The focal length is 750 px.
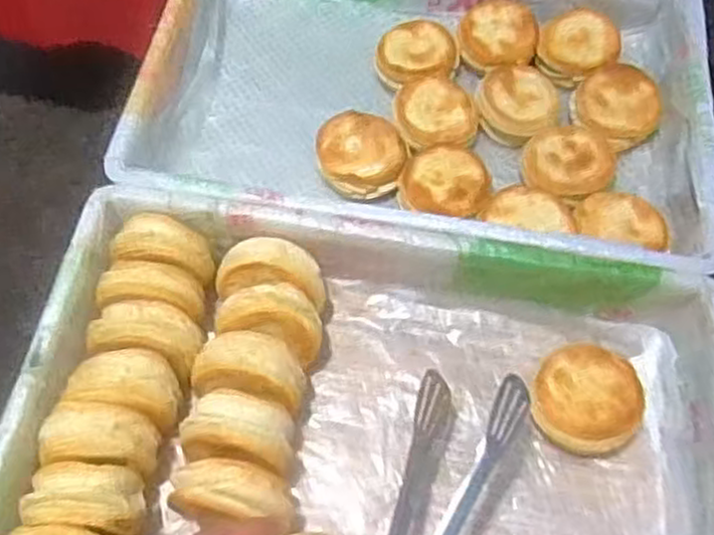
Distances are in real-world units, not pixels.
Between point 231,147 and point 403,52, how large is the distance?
24.4 cm

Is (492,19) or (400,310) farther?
(492,19)

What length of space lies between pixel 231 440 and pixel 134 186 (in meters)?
0.260

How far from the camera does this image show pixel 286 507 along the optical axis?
0.642m

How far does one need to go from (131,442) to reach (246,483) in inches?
4.09

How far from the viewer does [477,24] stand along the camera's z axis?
930mm

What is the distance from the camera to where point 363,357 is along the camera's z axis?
0.768m

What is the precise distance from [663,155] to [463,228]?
296mm

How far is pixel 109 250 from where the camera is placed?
2.389 feet

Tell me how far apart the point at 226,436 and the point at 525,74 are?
555 millimetres

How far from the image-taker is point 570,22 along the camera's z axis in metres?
0.932

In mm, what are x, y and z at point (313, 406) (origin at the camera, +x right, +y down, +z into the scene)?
(-43, 133, 744)

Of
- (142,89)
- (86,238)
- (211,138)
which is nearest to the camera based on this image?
(86,238)

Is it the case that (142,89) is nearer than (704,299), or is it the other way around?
(704,299)

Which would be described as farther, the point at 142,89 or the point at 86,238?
the point at 142,89

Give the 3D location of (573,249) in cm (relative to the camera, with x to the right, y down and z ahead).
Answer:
(19.7, -1.8, 69.9)

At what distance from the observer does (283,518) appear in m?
0.640

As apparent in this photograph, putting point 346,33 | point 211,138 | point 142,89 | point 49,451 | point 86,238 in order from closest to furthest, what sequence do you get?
point 49,451, point 86,238, point 142,89, point 211,138, point 346,33

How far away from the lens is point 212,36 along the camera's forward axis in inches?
36.21

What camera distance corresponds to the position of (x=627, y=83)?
2.905ft

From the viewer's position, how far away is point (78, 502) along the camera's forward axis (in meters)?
0.606

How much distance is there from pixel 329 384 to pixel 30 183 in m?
1.453

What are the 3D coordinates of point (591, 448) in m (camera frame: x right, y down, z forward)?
(0.209, 0.160, 0.702)
